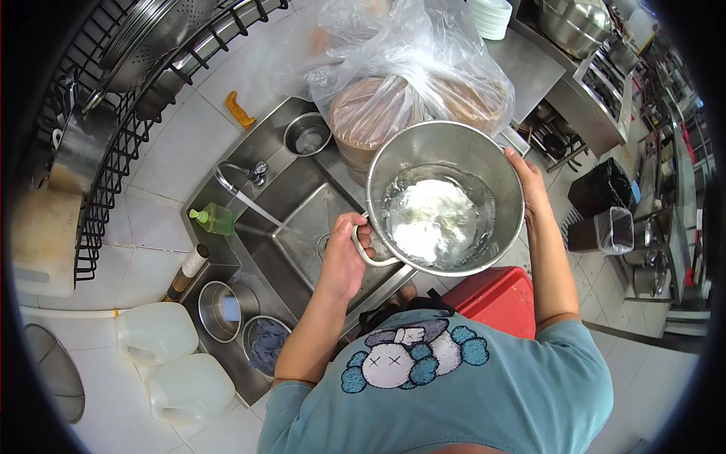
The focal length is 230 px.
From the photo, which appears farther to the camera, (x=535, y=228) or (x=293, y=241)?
(x=293, y=241)

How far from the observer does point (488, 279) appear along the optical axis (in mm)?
949

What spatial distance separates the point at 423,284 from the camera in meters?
1.438

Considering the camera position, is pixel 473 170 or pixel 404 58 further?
pixel 473 170

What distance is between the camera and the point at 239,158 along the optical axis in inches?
23.91

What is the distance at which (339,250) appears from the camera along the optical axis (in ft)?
0.949

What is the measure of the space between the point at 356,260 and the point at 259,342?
41.9cm

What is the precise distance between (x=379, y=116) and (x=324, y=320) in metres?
0.367

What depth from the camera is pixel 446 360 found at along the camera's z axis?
0.234 meters

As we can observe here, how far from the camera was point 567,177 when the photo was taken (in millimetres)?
1270

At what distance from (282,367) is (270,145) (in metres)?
0.638

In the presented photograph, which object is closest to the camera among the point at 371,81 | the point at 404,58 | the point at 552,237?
the point at 552,237

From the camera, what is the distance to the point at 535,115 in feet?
3.863

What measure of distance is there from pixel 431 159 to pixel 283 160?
0.455 metres

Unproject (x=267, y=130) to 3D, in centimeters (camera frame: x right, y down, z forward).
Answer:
(-31.2, -30.2, 63.0)

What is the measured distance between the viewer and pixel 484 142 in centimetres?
36.0

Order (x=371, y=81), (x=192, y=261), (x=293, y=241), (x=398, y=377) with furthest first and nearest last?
(x=293, y=241) > (x=192, y=261) > (x=371, y=81) > (x=398, y=377)

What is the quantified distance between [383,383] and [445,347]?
0.090 metres

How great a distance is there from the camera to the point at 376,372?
24.6 cm

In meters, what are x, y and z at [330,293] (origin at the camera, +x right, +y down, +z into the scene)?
(-0.051, 0.091, 0.309)

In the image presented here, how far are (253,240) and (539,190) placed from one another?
32.78 inches

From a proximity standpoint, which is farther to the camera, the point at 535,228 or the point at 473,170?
the point at 473,170

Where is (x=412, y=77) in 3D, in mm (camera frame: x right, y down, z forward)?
(89, -301, 392)
